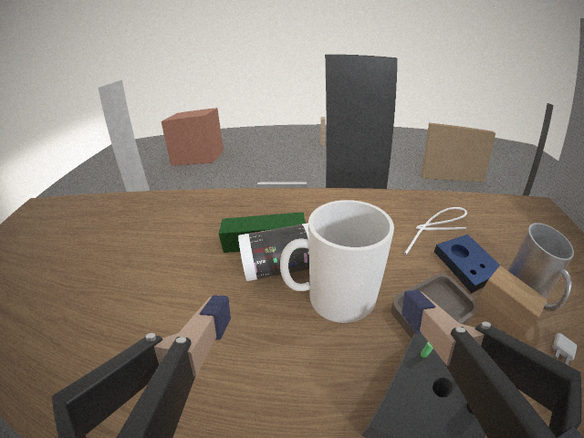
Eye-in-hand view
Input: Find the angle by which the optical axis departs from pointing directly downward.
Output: 56 deg.
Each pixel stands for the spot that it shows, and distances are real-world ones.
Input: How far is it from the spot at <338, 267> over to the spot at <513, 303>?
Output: 24 cm.
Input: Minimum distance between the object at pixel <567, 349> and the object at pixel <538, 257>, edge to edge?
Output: 4 cm.
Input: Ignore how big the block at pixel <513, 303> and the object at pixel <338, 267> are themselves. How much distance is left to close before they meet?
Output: 15 cm.
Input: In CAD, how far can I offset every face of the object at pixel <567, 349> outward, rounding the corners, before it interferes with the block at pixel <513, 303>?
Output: 5 cm.
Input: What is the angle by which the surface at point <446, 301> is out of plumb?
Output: 90 deg.
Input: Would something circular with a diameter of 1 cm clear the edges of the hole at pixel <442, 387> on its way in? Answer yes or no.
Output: Yes.
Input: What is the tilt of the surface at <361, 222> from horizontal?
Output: 90 deg.
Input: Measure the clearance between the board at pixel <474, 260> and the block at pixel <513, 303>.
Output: 1 cm.
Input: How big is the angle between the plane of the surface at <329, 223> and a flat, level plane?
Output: 90 deg.
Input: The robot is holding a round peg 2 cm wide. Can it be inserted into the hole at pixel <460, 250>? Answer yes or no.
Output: Yes.
